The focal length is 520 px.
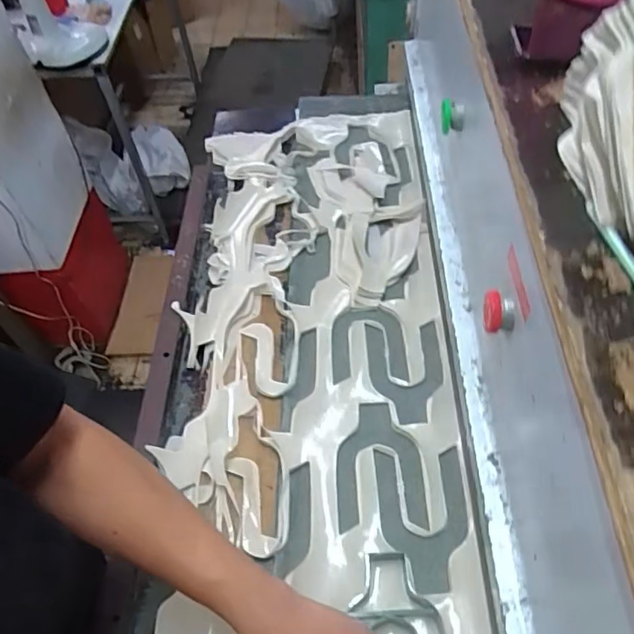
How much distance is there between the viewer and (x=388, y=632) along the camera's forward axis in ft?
1.555

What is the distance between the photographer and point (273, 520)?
575 millimetres

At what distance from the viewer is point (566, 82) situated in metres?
0.499

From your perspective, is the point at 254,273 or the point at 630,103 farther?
the point at 254,273

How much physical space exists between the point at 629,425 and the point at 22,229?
1887 mm

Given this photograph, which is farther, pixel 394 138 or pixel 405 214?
pixel 394 138

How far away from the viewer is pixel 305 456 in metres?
0.613

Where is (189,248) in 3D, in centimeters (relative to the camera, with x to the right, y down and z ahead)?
(-19.9, -9.8, 88.8)

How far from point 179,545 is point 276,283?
471 millimetres

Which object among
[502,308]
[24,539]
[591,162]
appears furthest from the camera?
[502,308]

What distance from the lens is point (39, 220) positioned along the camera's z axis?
1854 millimetres

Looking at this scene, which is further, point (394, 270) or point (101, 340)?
point (101, 340)

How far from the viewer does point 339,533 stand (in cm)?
54.2

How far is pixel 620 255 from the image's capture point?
37.0 centimetres

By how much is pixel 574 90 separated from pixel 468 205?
0.372 meters

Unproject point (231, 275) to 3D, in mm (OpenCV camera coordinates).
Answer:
(-129, -55, 853)

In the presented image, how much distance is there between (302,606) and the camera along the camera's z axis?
0.409 metres

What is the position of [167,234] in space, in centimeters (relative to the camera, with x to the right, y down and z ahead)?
(-73.4, -37.5, 279.2)

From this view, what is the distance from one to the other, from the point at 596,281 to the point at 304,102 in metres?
0.979

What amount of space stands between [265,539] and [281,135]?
0.853 metres

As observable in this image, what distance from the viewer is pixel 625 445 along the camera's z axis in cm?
27.0

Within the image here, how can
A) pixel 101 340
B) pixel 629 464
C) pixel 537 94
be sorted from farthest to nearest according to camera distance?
1. pixel 101 340
2. pixel 537 94
3. pixel 629 464

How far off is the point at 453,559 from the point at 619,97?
0.436 metres
